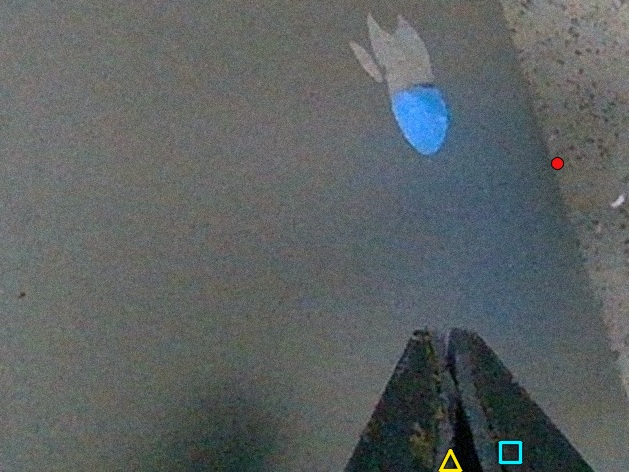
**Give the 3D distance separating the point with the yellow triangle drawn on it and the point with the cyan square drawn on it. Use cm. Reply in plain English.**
roughly 0.6 cm

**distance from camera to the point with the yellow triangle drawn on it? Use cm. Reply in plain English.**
It's roughly 7.7 cm from the lens.

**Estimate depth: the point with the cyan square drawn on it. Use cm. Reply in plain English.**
Looks like 7.7 cm.

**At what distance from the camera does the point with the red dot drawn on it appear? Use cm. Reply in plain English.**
Roughly 26.7 cm from the viewpoint.

